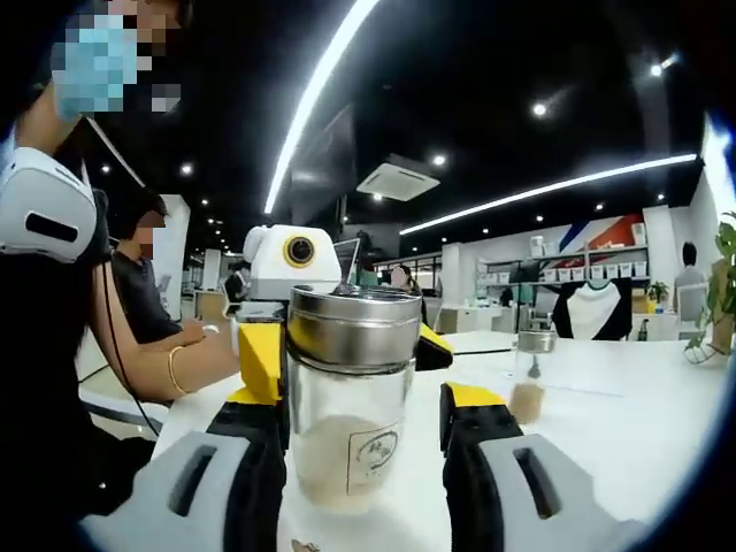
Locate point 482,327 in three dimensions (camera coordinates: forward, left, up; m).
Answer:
(3.212, -1.724, -0.757)

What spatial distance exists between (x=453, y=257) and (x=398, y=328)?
5708mm

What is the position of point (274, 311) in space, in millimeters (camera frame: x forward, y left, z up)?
(166, 66, -26)

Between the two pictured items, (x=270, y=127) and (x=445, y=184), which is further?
(x=445, y=184)

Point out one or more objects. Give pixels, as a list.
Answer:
- white table (620,424)

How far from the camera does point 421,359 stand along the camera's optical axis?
12.5 cm

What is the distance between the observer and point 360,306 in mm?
80

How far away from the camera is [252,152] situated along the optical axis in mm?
2931

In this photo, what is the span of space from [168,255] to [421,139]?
446.1cm

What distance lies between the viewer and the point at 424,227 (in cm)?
537.6

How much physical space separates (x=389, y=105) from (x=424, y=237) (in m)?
3.844

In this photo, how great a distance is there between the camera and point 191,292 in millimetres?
4374

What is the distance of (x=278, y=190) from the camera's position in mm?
3872

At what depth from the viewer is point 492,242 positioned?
5.034m

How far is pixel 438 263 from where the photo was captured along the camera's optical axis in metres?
5.663

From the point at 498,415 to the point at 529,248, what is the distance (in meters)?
5.671

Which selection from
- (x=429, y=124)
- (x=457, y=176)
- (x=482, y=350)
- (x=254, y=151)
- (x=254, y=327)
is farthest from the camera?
(x=457, y=176)

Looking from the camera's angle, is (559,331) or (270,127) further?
(270,127)
